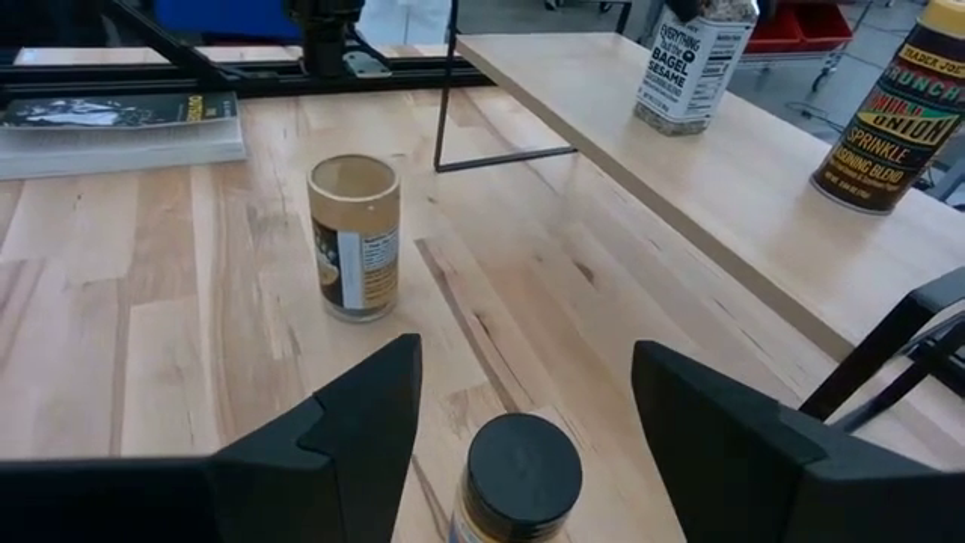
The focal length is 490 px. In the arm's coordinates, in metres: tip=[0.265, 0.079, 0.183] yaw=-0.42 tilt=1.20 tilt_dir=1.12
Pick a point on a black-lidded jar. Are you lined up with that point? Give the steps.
Black-lidded jar: pixel (520, 483)
Spot straight below the gripper: (494, 522)
Offset right in the image: about 0.010 m
Offset up in the image: about 0.013 m
Image right, in the arm's axes = (cos(yaw), sin(yaw)) = (cos(-0.42), sin(-0.42)) = (0.913, -0.408)
Image up, in the arm's axes = (-sin(yaw), cos(yaw)) = (0.408, 0.913)
Move = offset right * image right + offset up * image up = 0.010 * (0.913, -0.408) + 0.013 * (0.408, 0.913) = (0.014, 0.008) m
Goal = tip + move = (0.265, 0.079) + (0.014, 0.008) = (0.279, 0.087) m
Distance to move = sqrt(0.014^2 + 0.008^2) = 0.016 m
Lined up (within 0.02 m)? 0.016 < 0.02, so yes
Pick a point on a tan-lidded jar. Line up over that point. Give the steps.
Tan-lidded jar: pixel (353, 181)
Spot straight below the gripper: (494, 522)
Offset right in the image: about -0.092 m
Offset up in the image: about 0.220 m
Image right, in the arm's axes = (cos(yaw), sin(yaw)) = (cos(-0.42), sin(-0.42)) = (0.913, -0.408)
Image up, in the arm's axes = (-sin(yaw), cos(yaw)) = (0.408, 0.913)
Move = offset right * image right + offset up * image up = -0.092 * (0.913, -0.408) + 0.220 * (0.408, 0.913) = (0.006, 0.238) m
Goal = tip + move = (0.265, 0.079) + (0.006, 0.238) = (0.271, 0.317) m
Distance to move = sqrt(0.006^2 + 0.238^2) = 0.238 m
Lined up before the move (within 0.02 m)? 0.238 >= 0.02, so no
